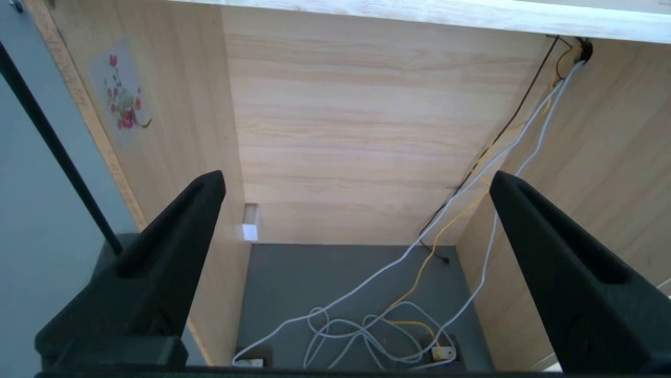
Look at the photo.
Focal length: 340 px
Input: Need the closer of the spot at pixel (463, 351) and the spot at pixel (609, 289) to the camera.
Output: spot at pixel (609, 289)
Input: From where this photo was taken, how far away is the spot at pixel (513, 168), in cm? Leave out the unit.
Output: 93.7
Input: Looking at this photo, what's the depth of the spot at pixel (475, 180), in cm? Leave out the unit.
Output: 100.7
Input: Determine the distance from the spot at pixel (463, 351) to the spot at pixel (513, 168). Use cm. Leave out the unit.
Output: 55.4
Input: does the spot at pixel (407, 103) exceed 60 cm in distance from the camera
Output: yes
